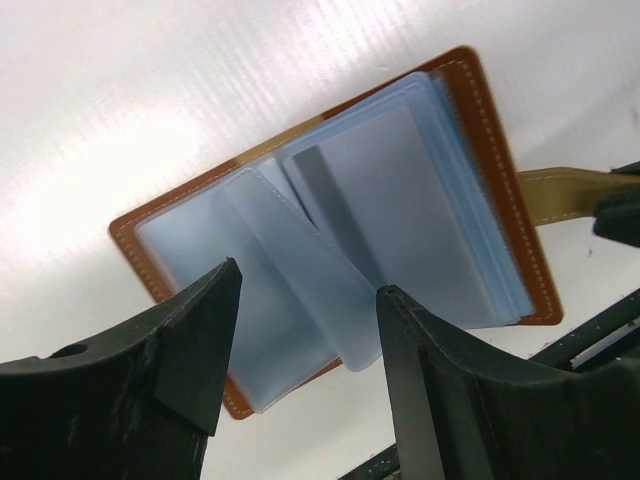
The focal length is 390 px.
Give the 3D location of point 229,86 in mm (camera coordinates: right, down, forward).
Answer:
(-36, -62, 152)

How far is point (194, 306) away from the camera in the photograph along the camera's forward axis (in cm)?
11.1

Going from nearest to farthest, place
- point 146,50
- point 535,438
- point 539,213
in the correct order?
point 535,438, point 539,213, point 146,50

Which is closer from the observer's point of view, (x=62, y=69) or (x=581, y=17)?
(x=62, y=69)

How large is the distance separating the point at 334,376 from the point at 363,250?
7.4cm

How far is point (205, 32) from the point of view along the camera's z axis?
0.146 m

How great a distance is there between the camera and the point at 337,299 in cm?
15.9

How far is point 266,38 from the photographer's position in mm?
150

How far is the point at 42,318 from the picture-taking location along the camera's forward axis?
0.527ft

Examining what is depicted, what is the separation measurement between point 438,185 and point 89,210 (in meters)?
0.133

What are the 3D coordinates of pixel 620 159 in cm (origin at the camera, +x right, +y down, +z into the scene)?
(14.5, -4.1, 18.8)

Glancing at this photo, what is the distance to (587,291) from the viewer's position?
0.203m

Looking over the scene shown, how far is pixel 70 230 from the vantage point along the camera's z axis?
0.507 feet

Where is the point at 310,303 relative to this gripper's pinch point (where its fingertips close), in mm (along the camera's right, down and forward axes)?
(1, 5, 11)

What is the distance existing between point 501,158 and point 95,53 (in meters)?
0.146

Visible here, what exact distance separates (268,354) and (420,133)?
105 millimetres

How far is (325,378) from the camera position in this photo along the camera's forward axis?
189 millimetres

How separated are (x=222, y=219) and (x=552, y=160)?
15.3cm

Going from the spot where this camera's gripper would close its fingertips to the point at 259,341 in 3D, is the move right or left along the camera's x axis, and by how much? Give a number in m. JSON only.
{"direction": "left", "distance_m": 0.020}

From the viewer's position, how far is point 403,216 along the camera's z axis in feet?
0.447

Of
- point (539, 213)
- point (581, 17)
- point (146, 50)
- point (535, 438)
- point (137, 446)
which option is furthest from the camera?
point (581, 17)

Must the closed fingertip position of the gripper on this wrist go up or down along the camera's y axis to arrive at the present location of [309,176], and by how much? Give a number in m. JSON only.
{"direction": "up", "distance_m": 0.044}

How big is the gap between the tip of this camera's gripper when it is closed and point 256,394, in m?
0.054

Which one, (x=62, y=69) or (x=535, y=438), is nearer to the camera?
(x=535, y=438)

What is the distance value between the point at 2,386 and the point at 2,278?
0.146 m

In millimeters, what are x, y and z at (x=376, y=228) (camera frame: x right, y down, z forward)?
(20, -6, 143)
